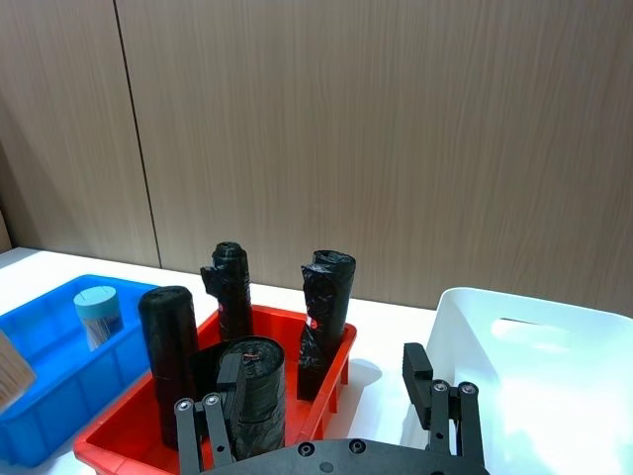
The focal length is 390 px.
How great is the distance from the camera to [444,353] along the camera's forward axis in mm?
443

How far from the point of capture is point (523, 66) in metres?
0.47

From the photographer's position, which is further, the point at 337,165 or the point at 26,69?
the point at 26,69

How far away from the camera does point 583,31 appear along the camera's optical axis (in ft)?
1.43

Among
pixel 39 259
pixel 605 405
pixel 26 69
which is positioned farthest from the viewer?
pixel 39 259

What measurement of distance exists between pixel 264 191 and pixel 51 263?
0.49m

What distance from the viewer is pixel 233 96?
1.943 feet

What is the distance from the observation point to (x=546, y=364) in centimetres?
42.6

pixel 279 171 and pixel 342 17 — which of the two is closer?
pixel 342 17

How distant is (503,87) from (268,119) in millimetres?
324

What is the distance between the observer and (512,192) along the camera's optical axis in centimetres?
52.1

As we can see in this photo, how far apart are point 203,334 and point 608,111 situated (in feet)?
1.79

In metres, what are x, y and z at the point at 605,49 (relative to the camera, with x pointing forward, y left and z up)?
(0.437, -0.330, 0.213)

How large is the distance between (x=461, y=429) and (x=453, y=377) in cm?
38.1

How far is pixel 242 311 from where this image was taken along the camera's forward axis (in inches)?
17.81

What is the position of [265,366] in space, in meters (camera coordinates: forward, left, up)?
(0.252, 0.032, -0.083)

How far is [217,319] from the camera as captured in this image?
47.2 centimetres

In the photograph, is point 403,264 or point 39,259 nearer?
point 403,264

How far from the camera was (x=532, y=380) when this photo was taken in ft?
1.44

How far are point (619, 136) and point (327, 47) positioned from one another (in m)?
0.38

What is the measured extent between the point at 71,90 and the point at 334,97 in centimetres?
47.1

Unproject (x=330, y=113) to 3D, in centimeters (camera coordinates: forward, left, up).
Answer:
(55.7, -2.3, 17.8)

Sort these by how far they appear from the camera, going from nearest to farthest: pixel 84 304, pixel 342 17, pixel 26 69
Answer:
pixel 84 304 → pixel 342 17 → pixel 26 69
